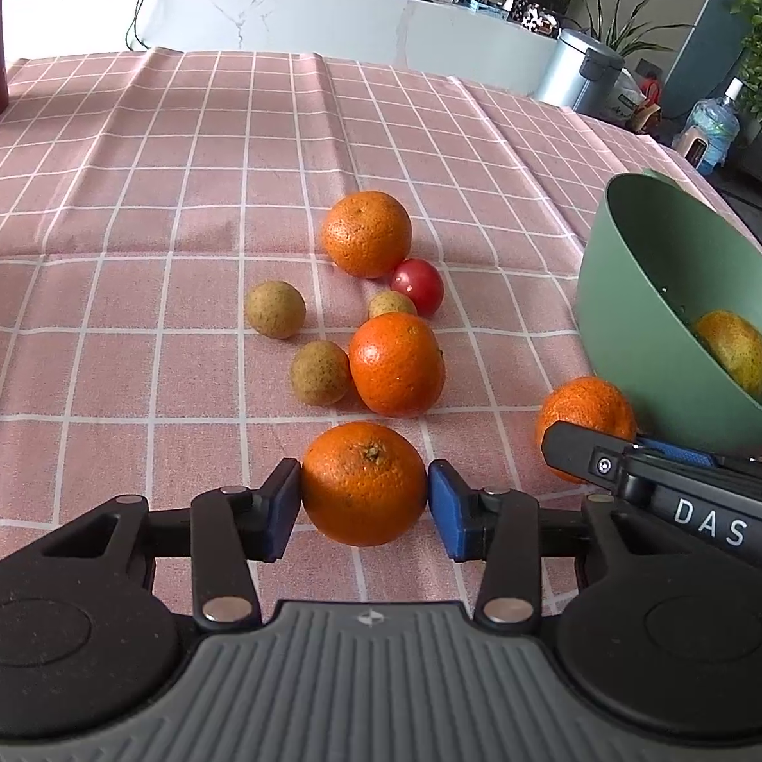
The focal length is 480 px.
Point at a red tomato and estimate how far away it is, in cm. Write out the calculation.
Pixel: (415, 276)
Endpoints: (399, 265), (441, 303)
Size in the image = √((441 − 399)² + (303 − 265)²) = 57 px
Actual size ≈ 2.8 cm
Distance = focal length × actual size ÷ size in the image = 480 × 2.8 ÷ 57 = 23.6 cm
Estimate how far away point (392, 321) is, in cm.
18.8
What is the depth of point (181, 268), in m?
0.228
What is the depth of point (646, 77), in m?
1.815
